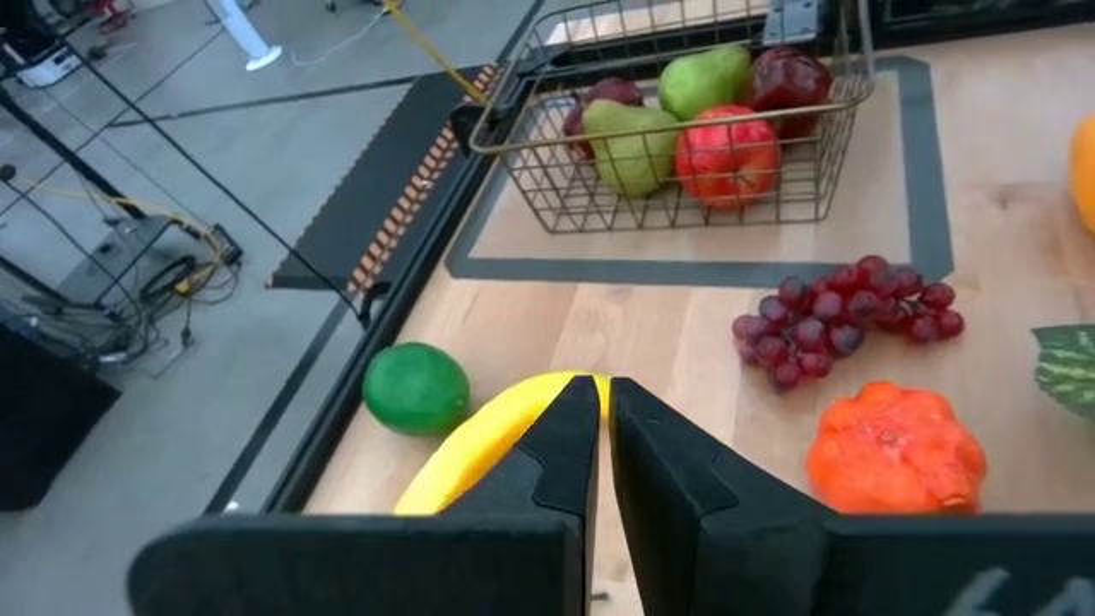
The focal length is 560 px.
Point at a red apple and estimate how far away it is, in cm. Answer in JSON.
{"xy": [712, 180], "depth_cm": 42.9}
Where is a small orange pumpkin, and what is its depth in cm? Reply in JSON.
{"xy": [895, 461], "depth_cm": 25.7}
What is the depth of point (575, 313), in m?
0.452
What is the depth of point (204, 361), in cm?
201.9
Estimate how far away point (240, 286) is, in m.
2.255
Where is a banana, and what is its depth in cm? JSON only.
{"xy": [485, 437], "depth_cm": 36.7}
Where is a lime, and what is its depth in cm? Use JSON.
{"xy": [416, 390], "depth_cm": 38.0}
